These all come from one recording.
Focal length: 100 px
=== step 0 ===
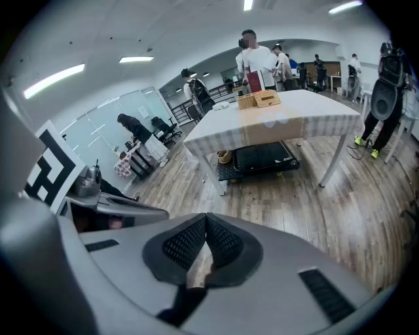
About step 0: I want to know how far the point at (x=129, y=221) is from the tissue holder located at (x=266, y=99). 92.5 cm.
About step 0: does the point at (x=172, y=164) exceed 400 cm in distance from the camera No.
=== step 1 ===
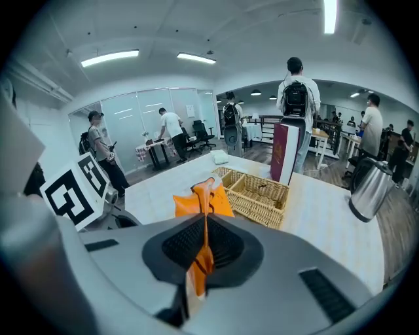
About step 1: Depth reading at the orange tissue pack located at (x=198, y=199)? 11.5 cm.
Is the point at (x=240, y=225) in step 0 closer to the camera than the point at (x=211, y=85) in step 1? Yes.
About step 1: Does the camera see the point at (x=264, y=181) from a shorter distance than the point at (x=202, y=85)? Yes.
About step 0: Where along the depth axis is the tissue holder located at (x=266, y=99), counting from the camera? 59.8 cm.
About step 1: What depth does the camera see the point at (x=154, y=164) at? 275.8 cm.
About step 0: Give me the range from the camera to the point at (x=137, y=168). 241.7 cm.
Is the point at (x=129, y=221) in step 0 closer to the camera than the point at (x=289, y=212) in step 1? Yes.
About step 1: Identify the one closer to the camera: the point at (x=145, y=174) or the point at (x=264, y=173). The point at (x=264, y=173).
